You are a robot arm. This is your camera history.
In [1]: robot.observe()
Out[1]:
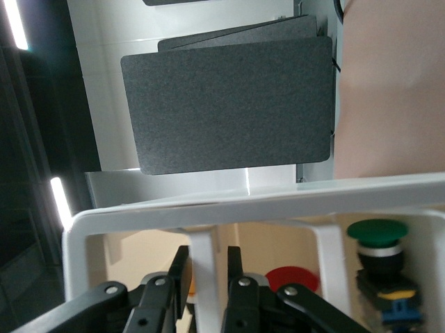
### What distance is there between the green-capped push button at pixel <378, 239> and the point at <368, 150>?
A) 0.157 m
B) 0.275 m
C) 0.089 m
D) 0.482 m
B) 0.275 m

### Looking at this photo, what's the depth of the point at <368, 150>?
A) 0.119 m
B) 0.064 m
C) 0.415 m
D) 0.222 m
C) 0.415 m

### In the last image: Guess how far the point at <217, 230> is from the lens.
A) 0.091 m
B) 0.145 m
B) 0.145 m

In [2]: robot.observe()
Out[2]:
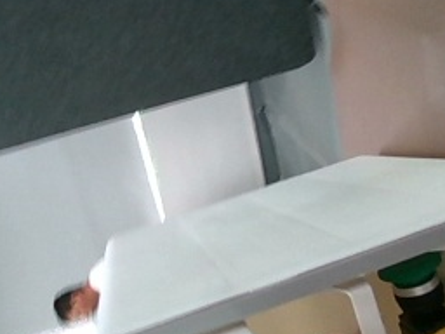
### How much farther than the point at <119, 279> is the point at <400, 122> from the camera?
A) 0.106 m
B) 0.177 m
B) 0.177 m

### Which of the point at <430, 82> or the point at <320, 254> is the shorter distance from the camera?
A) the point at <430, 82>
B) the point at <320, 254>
B) the point at <320, 254>

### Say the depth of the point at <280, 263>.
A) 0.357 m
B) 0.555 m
A) 0.357 m

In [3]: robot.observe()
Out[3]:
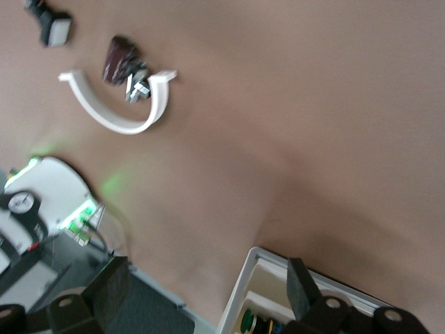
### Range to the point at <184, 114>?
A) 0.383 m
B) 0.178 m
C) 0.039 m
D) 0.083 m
A) 0.383 m

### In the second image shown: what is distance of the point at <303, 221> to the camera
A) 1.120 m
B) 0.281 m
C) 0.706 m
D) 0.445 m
D) 0.445 m

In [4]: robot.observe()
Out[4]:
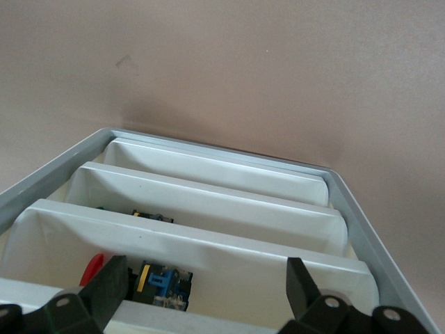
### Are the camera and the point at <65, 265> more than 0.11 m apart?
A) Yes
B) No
A) Yes

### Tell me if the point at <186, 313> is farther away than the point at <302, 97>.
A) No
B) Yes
A) No

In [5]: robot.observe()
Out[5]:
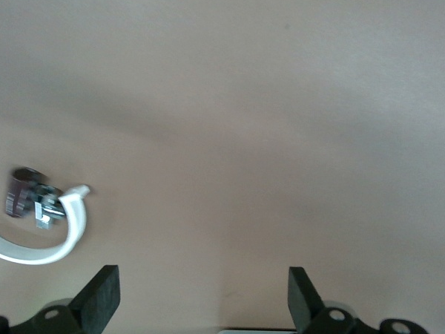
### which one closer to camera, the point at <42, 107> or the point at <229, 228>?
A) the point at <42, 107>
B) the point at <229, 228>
A) the point at <42, 107>

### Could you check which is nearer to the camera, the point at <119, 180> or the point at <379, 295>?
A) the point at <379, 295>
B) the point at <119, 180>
B) the point at <119, 180>

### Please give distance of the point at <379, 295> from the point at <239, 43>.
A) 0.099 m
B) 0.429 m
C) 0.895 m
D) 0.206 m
B) 0.429 m

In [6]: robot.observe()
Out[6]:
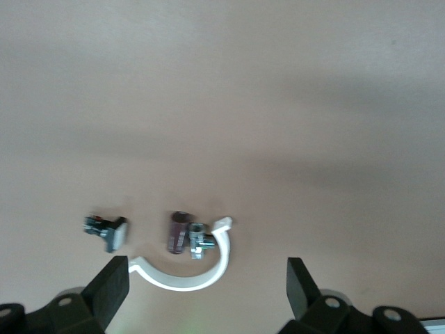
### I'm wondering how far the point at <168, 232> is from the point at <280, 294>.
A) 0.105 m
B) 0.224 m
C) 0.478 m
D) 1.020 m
B) 0.224 m

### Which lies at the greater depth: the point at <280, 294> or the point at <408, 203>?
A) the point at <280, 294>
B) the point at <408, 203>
A) the point at <280, 294>

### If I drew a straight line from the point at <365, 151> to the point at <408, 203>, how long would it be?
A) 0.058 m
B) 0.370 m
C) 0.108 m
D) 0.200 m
C) 0.108 m

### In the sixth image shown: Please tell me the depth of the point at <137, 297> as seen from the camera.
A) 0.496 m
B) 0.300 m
A) 0.496 m

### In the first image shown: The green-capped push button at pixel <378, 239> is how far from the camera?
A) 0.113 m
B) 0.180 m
B) 0.180 m

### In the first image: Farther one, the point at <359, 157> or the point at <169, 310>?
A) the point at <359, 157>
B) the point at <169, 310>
A) the point at <359, 157>

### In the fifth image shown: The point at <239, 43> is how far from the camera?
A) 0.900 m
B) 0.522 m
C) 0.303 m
C) 0.303 m

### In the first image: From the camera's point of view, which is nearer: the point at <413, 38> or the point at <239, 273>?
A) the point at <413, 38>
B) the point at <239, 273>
B) the point at <239, 273>

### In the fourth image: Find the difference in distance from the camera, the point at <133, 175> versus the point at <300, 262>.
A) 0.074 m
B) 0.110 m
B) 0.110 m

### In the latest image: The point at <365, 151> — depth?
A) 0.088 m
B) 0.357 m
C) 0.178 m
B) 0.357 m

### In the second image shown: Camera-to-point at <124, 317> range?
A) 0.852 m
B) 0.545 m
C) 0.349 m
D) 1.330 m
C) 0.349 m

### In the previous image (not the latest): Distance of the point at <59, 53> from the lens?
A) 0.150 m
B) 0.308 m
B) 0.308 m

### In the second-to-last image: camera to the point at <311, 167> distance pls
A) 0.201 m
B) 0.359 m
B) 0.359 m

